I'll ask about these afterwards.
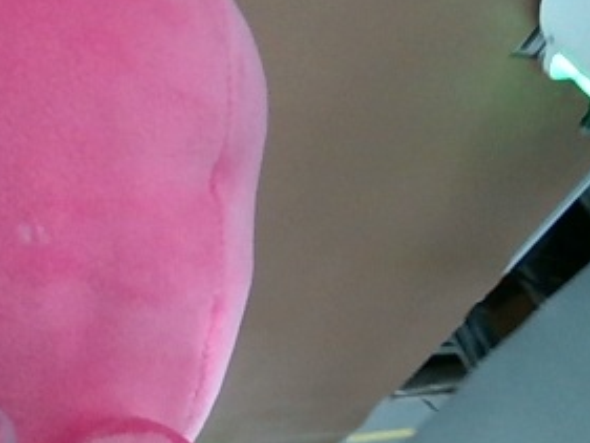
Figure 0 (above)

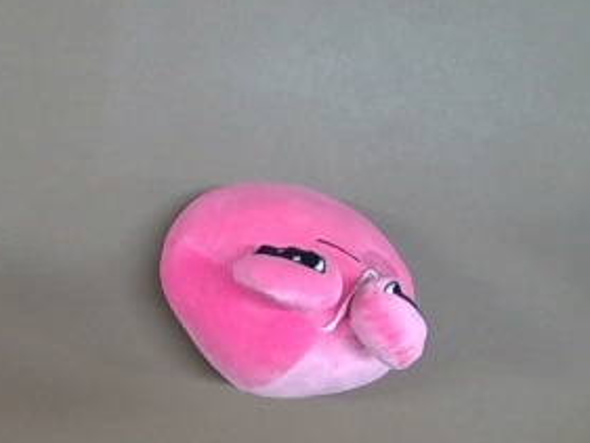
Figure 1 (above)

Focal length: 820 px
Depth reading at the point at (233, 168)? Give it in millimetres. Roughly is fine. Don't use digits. Six hundred fifty-seven millimetres
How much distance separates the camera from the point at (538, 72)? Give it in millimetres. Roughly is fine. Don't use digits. Six hundred seventy-eight millimetres
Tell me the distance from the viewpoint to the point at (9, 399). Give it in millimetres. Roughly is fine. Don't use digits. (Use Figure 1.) Six hundred fifty-one millimetres
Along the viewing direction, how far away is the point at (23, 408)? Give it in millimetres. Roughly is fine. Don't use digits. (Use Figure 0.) One hundred seventy-nine millimetres
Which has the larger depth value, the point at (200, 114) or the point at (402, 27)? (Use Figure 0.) The point at (402, 27)
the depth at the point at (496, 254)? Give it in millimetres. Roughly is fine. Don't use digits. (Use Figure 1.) Six hundred eighty-eight millimetres
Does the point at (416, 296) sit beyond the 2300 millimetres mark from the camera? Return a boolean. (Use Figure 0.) False
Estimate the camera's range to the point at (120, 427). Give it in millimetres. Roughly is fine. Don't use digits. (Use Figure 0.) One hundred seventy-five millimetres
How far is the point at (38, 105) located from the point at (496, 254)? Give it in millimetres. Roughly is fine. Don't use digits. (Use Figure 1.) Three hundred eighty-six millimetres
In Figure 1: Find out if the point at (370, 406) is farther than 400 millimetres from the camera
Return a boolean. True
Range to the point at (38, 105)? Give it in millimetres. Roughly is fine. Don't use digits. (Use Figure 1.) Six hundred thirty-four millimetres
